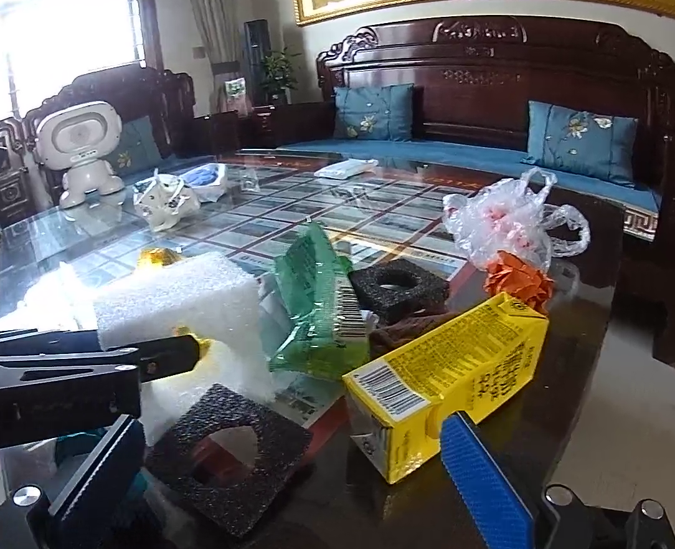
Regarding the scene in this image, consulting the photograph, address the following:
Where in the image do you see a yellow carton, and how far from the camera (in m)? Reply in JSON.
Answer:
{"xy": [448, 379], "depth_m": 0.169}

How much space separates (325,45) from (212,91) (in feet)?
2.800

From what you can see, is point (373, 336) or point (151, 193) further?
point (151, 193)

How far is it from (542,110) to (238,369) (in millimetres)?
1683

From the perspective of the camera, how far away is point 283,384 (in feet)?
0.786

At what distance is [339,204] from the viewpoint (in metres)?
0.603

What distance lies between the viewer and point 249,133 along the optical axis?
1962mm

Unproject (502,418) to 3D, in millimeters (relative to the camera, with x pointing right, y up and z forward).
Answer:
(101, -82, 203)

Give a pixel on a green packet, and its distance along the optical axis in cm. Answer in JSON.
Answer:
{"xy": [324, 303], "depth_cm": 22.7}

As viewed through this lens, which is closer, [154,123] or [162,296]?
[162,296]

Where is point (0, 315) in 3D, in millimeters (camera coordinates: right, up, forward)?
(-428, -42, 348)

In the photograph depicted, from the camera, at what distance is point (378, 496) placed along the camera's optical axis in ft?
0.536

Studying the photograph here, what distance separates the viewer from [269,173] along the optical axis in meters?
0.897

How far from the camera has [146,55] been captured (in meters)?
1.993

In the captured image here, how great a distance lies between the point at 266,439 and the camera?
176mm

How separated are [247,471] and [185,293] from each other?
9.8cm

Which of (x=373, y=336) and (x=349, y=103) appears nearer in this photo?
(x=373, y=336)

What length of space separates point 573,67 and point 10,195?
2468mm

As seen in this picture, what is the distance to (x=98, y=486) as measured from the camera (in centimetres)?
6.9
